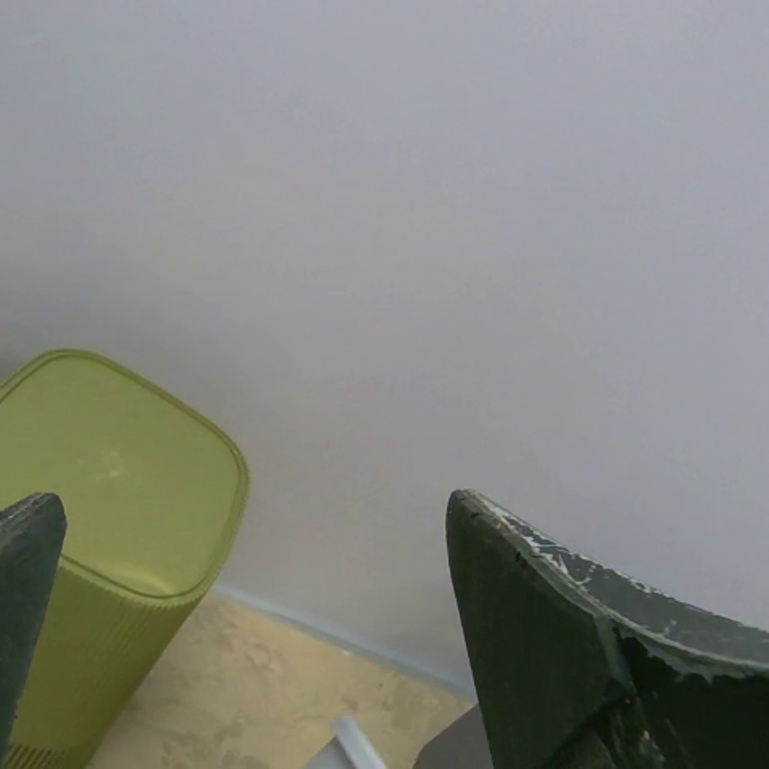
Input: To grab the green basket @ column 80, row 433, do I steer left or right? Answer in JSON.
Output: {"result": "left"}
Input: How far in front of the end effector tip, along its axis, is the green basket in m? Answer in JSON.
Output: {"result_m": 0.230}
